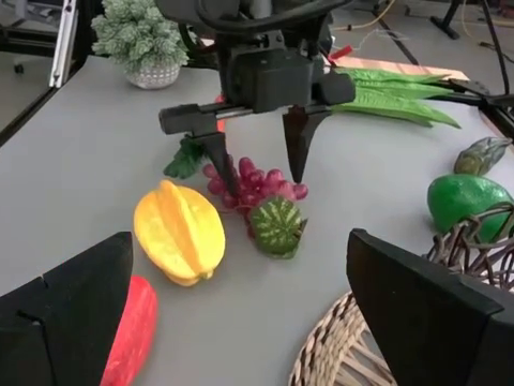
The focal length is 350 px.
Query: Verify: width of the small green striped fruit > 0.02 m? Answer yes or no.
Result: Yes.
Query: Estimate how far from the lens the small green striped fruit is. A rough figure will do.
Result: 0.31 m.
